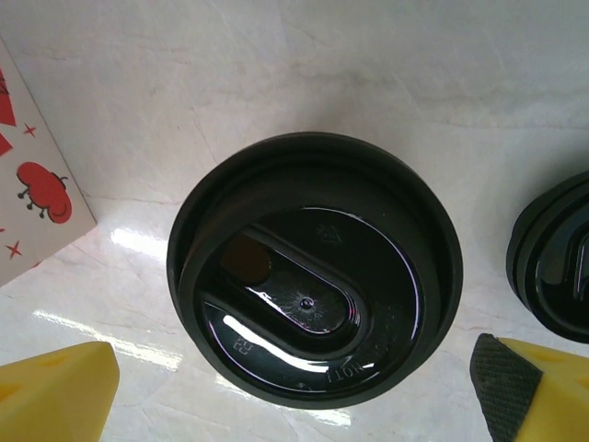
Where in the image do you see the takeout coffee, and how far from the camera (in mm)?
(313, 277), 99 mm

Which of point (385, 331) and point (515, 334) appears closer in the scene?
point (385, 331)

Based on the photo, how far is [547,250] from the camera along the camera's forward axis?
0.174 metres

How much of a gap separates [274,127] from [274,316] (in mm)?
125

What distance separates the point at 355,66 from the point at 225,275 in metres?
0.136

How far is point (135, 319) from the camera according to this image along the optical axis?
26.1cm

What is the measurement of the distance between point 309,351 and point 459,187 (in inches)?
5.58

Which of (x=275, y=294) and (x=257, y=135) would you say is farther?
(x=257, y=135)

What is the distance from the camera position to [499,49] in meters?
0.175

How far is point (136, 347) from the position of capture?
0.271 metres

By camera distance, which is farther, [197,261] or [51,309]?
[51,309]

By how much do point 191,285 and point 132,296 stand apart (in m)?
0.178

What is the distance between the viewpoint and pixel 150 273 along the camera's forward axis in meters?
0.246

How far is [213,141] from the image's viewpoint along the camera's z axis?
20.9 cm

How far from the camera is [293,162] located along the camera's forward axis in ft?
0.326

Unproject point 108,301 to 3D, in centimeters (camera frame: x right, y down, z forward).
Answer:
(-13.1, 5.7, 25.9)

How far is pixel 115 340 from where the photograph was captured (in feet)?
0.887

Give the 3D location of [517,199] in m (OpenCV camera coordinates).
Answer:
(0.126, -0.013, 0.199)
